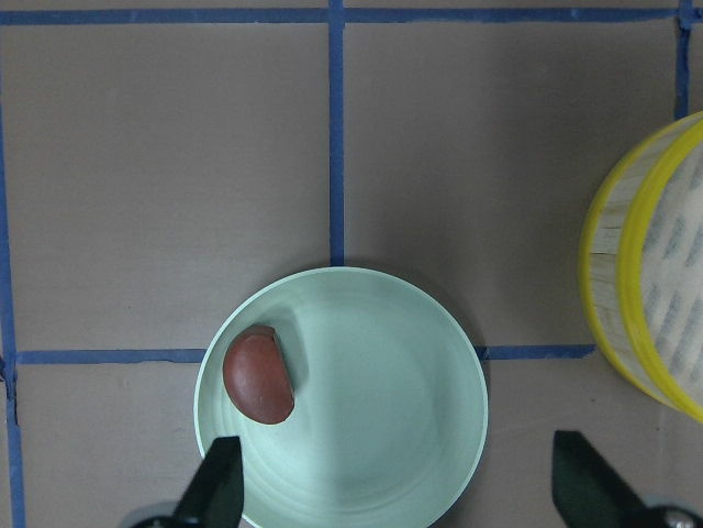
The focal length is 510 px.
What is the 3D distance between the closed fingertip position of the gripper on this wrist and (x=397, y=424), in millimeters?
217

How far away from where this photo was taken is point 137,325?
36.8 cm

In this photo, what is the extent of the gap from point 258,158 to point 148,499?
0.262 metres

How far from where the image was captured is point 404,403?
1.207 ft

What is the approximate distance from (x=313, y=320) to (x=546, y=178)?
0.195 metres

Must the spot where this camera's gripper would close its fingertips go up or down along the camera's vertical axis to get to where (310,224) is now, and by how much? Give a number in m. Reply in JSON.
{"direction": "up", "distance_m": 0.087}

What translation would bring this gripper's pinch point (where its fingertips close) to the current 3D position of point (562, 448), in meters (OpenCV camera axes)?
(0.045, -0.007, -0.020)

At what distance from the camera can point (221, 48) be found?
1.177 feet

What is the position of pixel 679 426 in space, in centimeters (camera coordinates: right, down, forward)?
(23.9, 11.8, 37.3)

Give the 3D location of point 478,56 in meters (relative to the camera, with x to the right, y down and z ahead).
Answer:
(0.088, -0.148, 0.360)

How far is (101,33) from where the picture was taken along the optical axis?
358 millimetres

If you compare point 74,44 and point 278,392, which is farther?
point 74,44

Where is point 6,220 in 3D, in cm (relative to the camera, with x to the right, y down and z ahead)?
(-25.0, -3.3, 36.4)

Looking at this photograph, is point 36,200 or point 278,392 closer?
point 278,392

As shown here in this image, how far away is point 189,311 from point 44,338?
0.350 feet

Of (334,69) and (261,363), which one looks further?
(334,69)

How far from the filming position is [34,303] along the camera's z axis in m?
0.366

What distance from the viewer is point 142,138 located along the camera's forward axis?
36.2 centimetres

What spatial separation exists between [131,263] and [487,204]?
0.259 metres

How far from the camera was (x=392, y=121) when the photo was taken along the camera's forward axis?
36.2cm

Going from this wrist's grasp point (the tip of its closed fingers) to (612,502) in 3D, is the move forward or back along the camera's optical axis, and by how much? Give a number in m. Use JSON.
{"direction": "back", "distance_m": 0.047}

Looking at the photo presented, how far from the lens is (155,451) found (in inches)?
14.66

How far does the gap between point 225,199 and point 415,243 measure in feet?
0.458

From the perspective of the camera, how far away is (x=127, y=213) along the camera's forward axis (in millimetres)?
364

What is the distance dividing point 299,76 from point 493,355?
244 mm
